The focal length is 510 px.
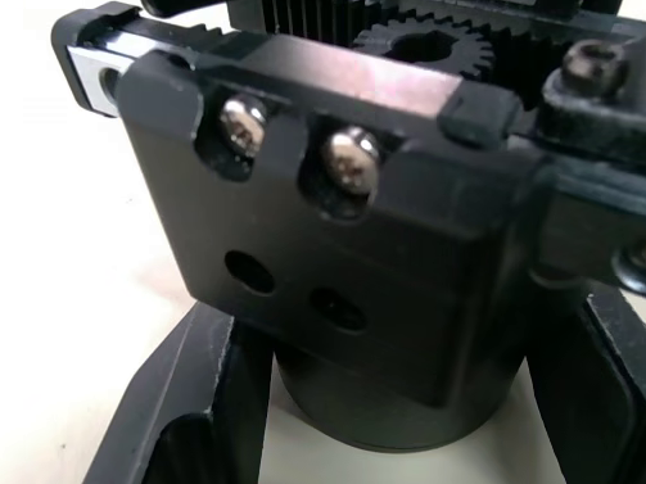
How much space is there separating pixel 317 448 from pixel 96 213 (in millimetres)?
80

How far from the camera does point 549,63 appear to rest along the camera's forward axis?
0.06m

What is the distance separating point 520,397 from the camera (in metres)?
0.09

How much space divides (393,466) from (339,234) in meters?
0.05

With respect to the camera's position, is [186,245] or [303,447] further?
[303,447]

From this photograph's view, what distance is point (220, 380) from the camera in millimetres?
64

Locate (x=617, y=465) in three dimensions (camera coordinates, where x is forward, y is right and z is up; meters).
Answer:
(0.060, 0.036, -0.028)

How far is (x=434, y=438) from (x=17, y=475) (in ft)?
0.22

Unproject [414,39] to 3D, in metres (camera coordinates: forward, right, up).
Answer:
(0.061, 0.011, 0.025)

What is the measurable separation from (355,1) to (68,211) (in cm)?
9.4

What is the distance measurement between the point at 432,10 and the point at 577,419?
0.190ft

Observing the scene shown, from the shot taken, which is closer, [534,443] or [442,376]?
[442,376]

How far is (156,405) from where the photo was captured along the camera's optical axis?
0.06 metres

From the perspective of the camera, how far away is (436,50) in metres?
0.06

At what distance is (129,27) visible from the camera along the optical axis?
0.06 meters

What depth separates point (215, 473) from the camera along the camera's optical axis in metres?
0.06

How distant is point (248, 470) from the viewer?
0.229 ft

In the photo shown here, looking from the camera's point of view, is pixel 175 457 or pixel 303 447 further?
pixel 303 447

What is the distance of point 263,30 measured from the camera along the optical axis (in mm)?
72

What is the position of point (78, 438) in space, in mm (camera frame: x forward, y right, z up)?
(88, -41, -33)
